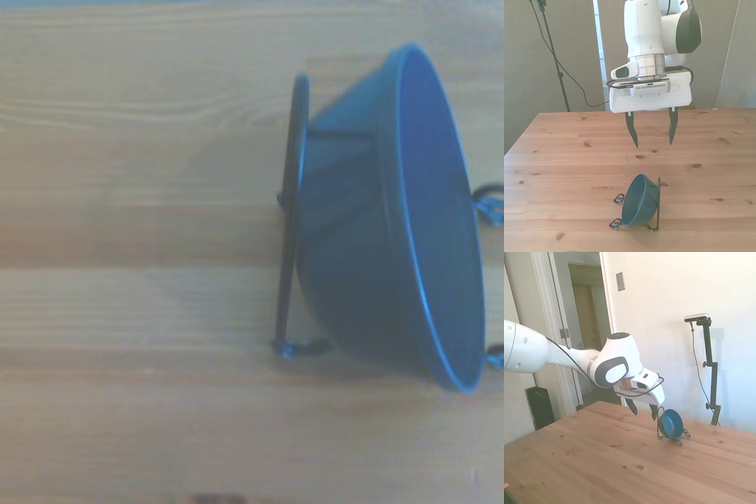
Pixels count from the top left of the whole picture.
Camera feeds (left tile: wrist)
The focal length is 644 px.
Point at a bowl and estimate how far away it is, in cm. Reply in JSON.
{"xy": [389, 220], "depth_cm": 19.8}
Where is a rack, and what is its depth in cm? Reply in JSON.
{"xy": [292, 215], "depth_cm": 22.2}
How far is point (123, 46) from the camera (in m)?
0.37
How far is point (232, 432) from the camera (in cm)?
29.1
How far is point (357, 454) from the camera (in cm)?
28.4
